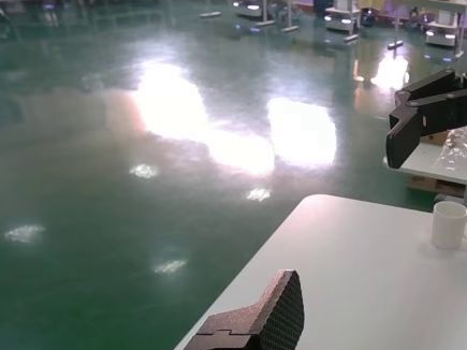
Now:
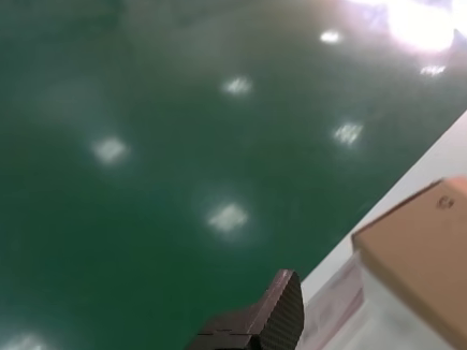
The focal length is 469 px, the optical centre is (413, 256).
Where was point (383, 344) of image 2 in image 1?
out of view
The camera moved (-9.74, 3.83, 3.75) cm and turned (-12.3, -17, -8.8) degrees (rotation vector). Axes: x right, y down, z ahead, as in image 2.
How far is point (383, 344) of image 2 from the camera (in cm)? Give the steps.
In image 1: out of view, so can't triangulate
Depth by eye: about 59.2 cm
